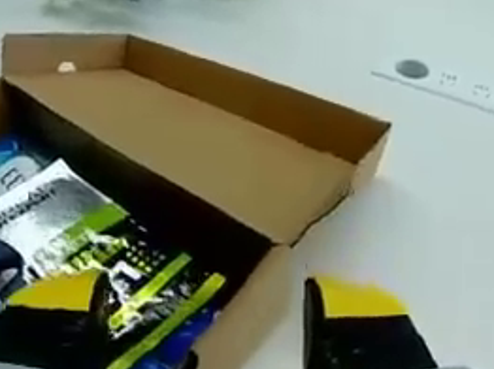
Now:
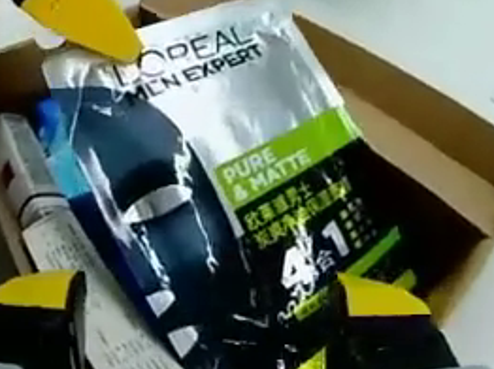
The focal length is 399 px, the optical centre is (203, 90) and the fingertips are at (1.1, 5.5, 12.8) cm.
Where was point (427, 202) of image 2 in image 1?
[221, 216]
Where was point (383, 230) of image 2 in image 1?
[172, 254]
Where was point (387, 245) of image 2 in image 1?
[177, 266]
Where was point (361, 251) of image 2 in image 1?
[151, 274]
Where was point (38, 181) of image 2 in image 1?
out of view
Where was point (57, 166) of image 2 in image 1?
out of view
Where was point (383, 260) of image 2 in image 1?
[173, 280]
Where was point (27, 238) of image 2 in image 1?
out of view
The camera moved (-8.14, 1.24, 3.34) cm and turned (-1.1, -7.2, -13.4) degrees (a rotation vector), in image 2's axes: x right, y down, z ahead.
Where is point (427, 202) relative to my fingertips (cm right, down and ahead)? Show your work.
In image 1: (221, 216)
Lens distortion: too large to triangulate
Depth: about 15.3 cm
Right of the camera: about 10.0 cm
Down from the camera: about 5.0 cm
From the fingertips = (right, down, depth) - fingertips = (10.0, 5.0, 15.3) - (1.1, 5.5, 12.8) = (8.9, -0.5, 2.5) cm
Between the fingers? no
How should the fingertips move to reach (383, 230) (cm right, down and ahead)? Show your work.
In image 1: (172, 254)
Lens distortion: too large to triangulate
Depth: about 15.6 cm
Right of the camera: about 8.0 cm
Down from the camera: about 6.2 cm
From the fingertips = (right, down, depth) - fingertips = (8.0, 6.2, 15.6) - (1.1, 5.5, 12.8) = (6.9, 0.7, 2.8) cm
Between the fingers? no
